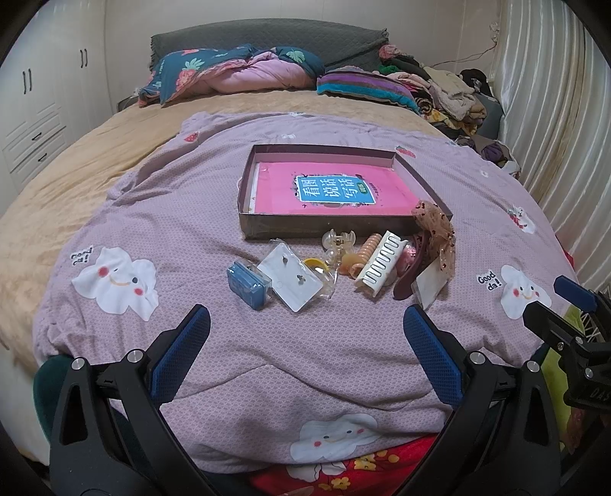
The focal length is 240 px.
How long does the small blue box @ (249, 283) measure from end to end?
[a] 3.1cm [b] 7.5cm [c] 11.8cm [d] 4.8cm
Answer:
[d] 4.8cm
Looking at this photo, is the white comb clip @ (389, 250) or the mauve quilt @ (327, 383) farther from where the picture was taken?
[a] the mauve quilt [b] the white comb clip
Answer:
[b] the white comb clip
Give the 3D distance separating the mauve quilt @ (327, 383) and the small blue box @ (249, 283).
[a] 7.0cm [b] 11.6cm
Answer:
[b] 11.6cm
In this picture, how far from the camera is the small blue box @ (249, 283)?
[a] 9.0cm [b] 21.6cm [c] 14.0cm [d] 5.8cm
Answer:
[b] 21.6cm
